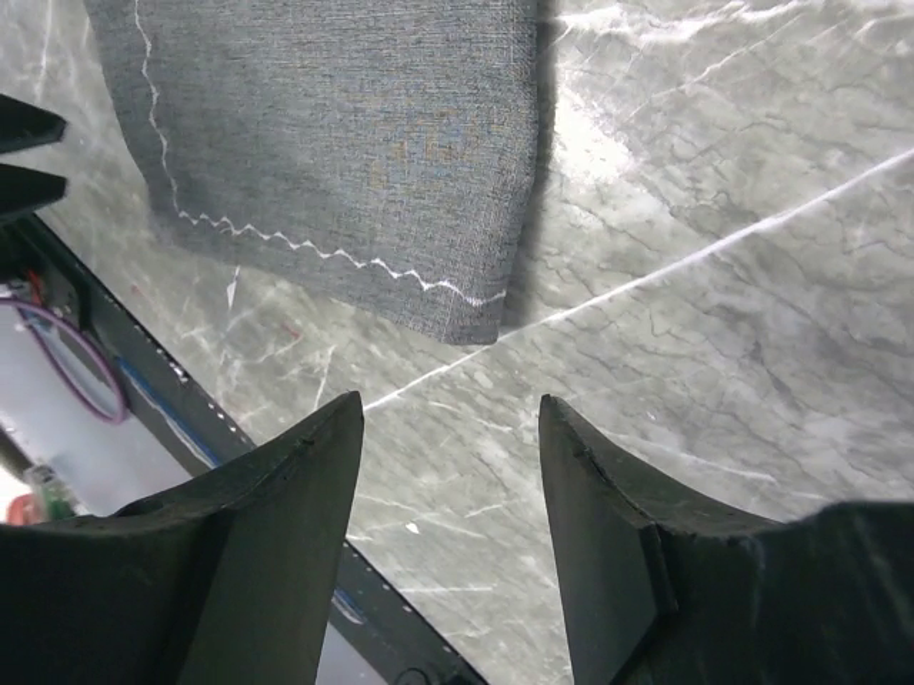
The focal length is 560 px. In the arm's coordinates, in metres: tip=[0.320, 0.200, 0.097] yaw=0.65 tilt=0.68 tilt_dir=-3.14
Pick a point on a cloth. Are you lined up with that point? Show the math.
Cloth: pixel (340, 146)
Going straight down, the gripper lands at: (575, 303)
Gap right in the picture ≈ -0.108 m
Gap up in the picture ≈ 0.048 m
Picture right, in the arm's axes = (cos(yaw), sin(yaw)) = (cos(0.65), sin(0.65)) = (0.796, 0.605)
Picture up, in the arm's axes = (-sin(yaw), cos(yaw)) = (-0.605, 0.796)
Move = gap right × picture right + gap up × picture up = -0.108 × (0.796, 0.605) + 0.048 × (-0.605, 0.796) = (-0.115, -0.027) m
New position = tip + move = (0.320, 0.200) + (-0.115, -0.027) = (0.205, 0.173) m
Distance to move = √((-0.115)² + (-0.027)²) = 0.118 m
Lined up (within 0.02 m)? 0.118 ≥ 0.02, so no
